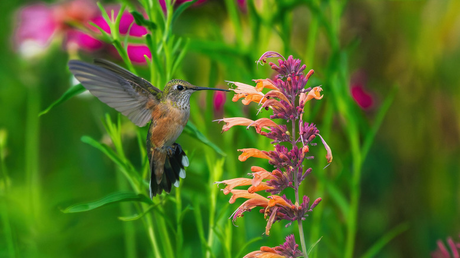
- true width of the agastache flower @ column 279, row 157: 49 millimetres.
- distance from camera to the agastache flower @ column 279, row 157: 327 millimetres.
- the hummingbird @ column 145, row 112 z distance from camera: 423 millimetres.
